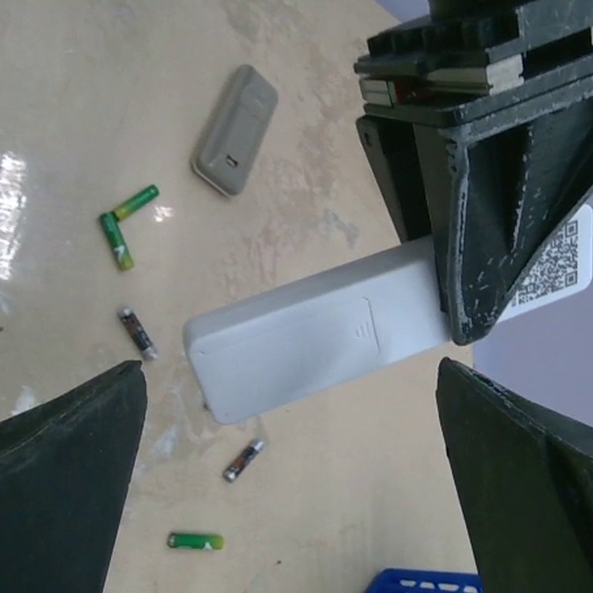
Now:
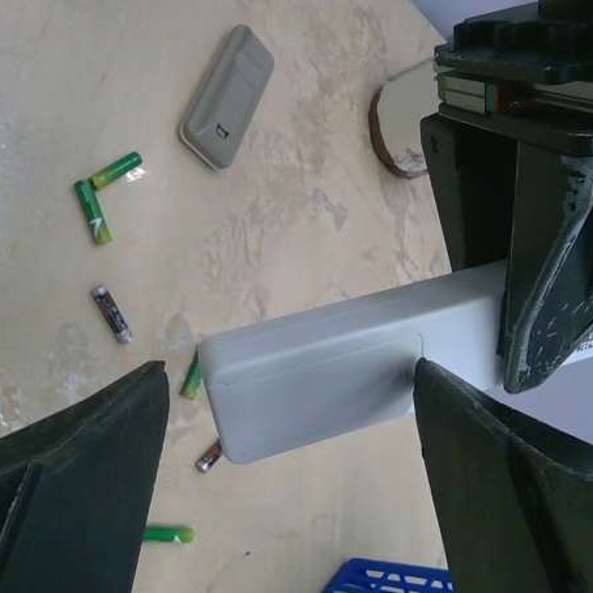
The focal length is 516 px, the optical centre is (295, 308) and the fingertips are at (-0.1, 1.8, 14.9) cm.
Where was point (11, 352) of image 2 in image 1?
[47, 370]
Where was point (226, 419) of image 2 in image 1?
[208, 384]
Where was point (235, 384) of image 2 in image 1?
[211, 352]
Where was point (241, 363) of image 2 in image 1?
[214, 333]
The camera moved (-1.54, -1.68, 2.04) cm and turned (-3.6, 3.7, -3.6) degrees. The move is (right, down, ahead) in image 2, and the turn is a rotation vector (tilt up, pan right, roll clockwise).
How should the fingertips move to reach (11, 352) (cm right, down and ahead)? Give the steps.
In image 1: (47, 370)
Lens distortion: small
Without the rotation = (47, 370) rotated by (3.6, -3.7, 3.6) degrees = (3, 322)
Parallax in y = 322 − 352 = -30 px
Pixels from centre = 322 − 308 = 14 px
Depth = (focal length × move down − pixels from centre × move ahead) ÷ parallax = (516 × (-1.68) − 14 × 2.04) ÷ (-30) = (-866.88 − 28.56) ÷ (-30) = -895.44 ÷ (-30) = 29.8 cm
Right of the camera ≈ -16.5 cm
Down from the camera ≈ 2.6 cm
From the fingertips = (right, down, depth) − fingertips = (-16.5, 2.6, 29.8) − (-0.1, 1.8, 14.9) = (-16.4, 0.8, 14.9) cm
Between the fingers? no
